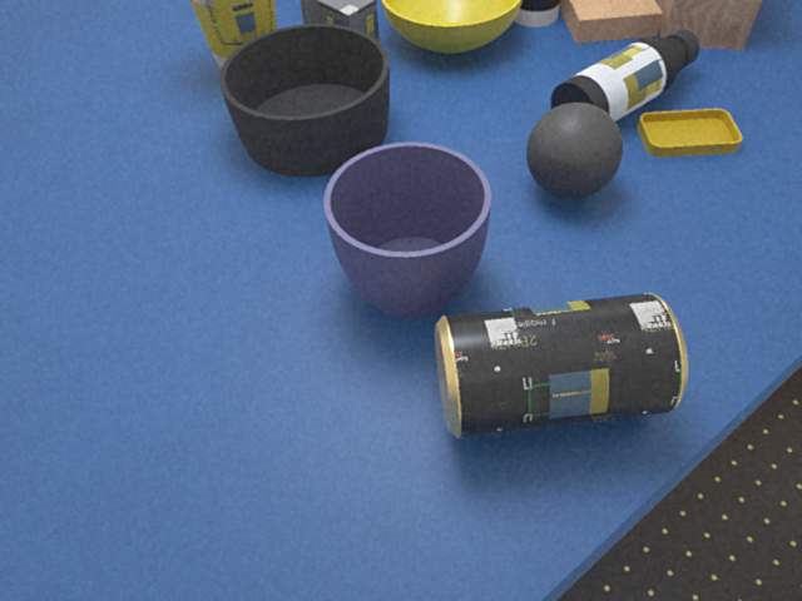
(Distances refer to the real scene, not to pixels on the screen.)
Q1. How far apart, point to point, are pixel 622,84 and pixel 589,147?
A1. 103 millimeters

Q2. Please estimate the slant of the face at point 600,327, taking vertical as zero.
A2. 87°

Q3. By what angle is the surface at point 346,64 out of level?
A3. 85°

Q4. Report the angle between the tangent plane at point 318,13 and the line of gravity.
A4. 0°

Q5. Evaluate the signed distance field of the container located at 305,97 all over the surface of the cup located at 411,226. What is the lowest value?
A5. 68 millimeters

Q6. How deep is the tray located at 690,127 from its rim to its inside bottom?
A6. 8 millimeters

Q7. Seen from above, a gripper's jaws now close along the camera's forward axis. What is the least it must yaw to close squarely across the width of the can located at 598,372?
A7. 6°

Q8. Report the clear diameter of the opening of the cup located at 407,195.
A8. 92 millimeters

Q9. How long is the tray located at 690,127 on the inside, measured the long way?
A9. 67 millimeters

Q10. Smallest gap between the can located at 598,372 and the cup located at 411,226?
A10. 24 millimeters

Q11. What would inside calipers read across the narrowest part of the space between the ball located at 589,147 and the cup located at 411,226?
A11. 62 millimeters

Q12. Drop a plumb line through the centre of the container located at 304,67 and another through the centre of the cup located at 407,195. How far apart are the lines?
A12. 183 millimeters

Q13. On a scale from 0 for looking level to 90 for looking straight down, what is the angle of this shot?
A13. 51°

